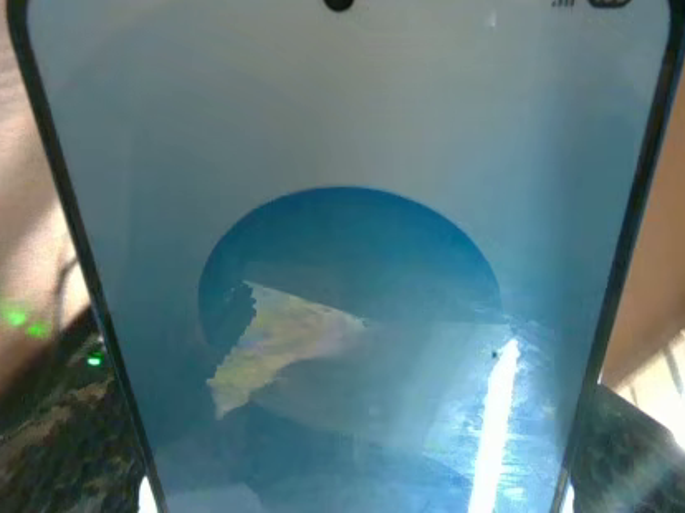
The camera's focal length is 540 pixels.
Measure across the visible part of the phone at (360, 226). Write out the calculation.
True size ≈ 7.8 cm
Edges: (70, 226), (637, 226)
Apparent size = 637 - 70 = 567 px
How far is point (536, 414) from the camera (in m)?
0.09
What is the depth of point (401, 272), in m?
0.08
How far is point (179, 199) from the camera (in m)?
0.07
